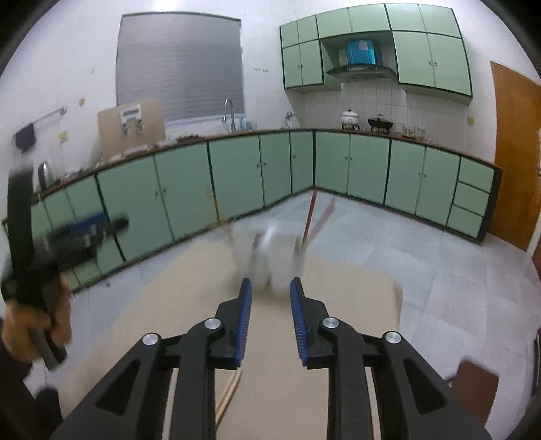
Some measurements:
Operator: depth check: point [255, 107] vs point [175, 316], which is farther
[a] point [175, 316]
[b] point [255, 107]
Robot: b
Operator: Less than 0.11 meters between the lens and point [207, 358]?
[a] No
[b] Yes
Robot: b
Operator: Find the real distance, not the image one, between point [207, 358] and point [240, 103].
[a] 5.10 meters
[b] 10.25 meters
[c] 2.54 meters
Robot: c
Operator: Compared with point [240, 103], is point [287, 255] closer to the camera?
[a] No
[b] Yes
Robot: b
